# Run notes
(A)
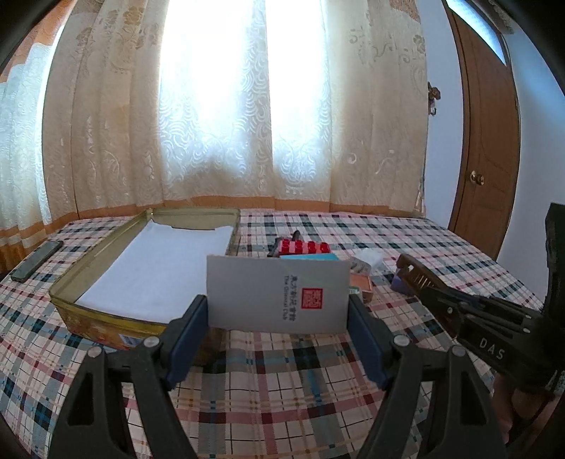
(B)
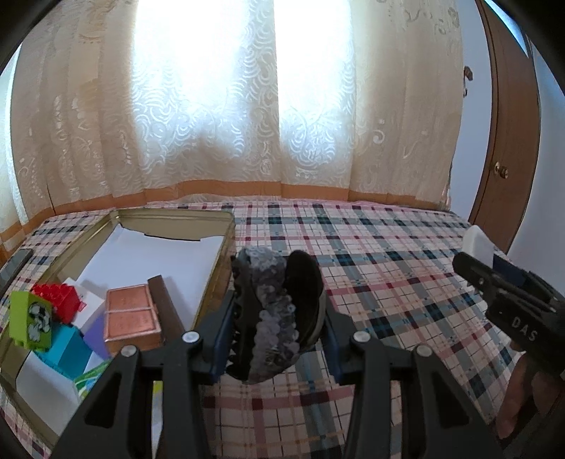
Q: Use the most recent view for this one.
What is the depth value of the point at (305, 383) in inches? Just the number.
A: 5.3
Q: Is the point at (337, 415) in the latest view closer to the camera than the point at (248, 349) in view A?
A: yes
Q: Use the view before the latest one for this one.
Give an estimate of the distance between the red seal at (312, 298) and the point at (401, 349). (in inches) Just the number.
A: 2.1
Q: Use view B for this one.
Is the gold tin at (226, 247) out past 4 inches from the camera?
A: yes
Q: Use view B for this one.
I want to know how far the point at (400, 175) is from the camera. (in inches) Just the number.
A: 16.5
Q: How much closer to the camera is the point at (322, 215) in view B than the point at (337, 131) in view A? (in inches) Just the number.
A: 3.6
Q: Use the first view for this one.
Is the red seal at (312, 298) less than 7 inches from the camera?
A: yes
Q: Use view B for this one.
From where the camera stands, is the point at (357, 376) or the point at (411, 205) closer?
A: point at (357, 376)
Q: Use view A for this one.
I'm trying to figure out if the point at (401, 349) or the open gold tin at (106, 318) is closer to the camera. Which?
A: point at (401, 349)
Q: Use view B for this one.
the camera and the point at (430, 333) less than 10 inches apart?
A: yes
